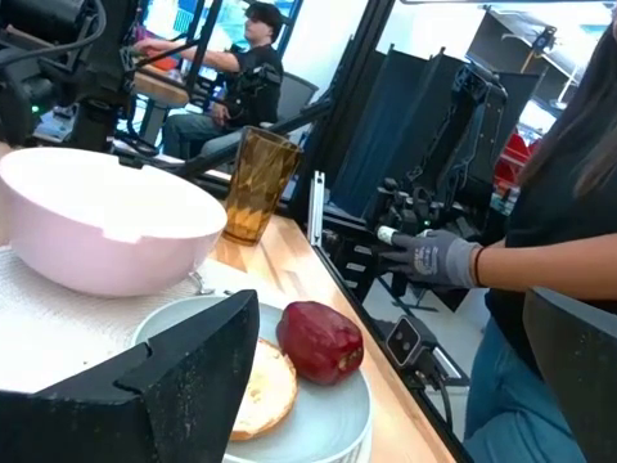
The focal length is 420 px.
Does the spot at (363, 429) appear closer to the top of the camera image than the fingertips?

No

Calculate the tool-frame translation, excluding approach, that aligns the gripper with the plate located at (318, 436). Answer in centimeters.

Left 3.9 centimeters and down 19.8 centimeters

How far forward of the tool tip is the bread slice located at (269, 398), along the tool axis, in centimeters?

14.8 centimeters

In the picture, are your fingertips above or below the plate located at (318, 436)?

Above

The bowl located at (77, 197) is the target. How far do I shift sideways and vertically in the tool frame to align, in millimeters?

Left 282 millimeters and down 47 millimeters

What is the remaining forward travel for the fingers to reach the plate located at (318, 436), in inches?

5.9 inches

